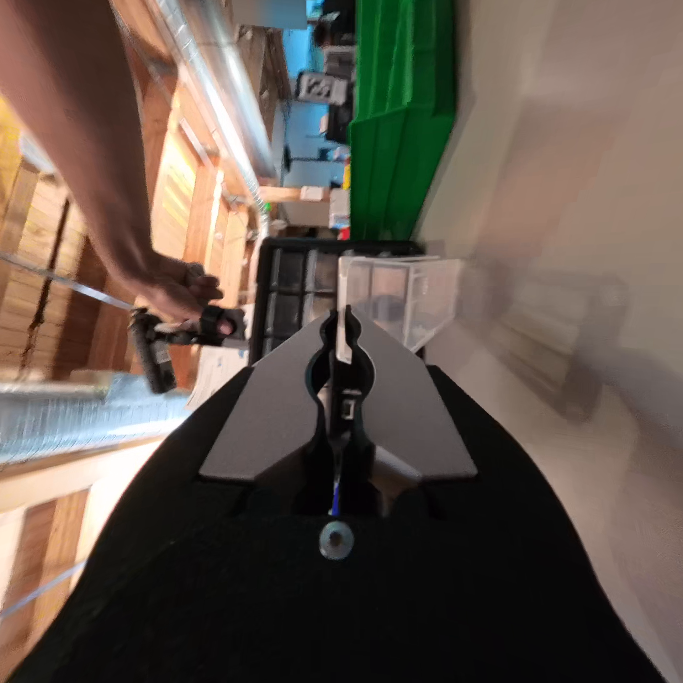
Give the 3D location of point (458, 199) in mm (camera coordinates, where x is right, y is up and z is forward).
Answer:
(106, 129, 260)

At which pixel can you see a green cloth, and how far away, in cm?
(399, 111), 26.2 cm

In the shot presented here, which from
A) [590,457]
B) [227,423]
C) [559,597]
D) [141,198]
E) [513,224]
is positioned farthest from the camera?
[141,198]

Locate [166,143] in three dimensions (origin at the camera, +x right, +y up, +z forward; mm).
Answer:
(-2167, 2449, 3544)

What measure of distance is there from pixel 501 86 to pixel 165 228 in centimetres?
497.7

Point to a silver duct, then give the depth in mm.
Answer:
(229,92), 4221 mm

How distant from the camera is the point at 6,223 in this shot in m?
1.936

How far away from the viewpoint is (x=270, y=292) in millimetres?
369

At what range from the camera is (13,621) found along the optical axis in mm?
2422

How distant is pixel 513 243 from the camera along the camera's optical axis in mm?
165

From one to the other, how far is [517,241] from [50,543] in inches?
166.78

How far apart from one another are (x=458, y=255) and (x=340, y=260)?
15.3 centimetres

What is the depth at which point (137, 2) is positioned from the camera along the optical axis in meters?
3.131

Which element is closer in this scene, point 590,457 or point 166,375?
point 590,457

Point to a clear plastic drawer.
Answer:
(399, 292)

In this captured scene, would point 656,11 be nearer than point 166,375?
Yes

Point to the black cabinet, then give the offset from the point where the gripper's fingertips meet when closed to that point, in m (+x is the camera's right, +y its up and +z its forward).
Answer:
[292, 281], offset (-0.064, 0.064, 0.221)

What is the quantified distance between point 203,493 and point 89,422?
2771 mm

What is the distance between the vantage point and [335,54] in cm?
263.2

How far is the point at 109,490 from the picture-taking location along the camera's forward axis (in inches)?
128.24

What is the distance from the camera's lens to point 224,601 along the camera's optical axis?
4.3cm
